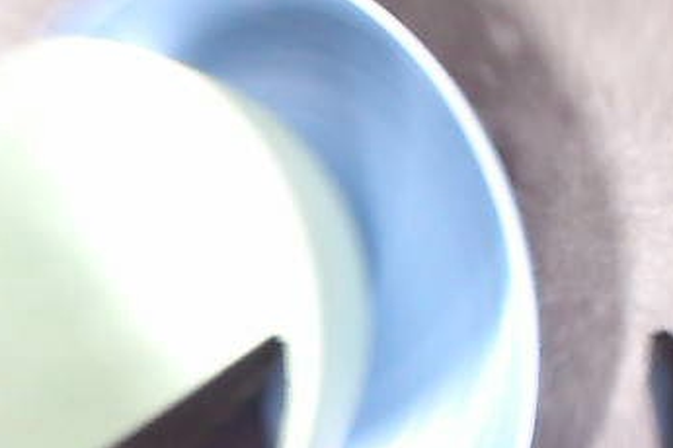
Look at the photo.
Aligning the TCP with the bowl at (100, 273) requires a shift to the left.
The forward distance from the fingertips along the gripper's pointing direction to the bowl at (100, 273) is five inches.
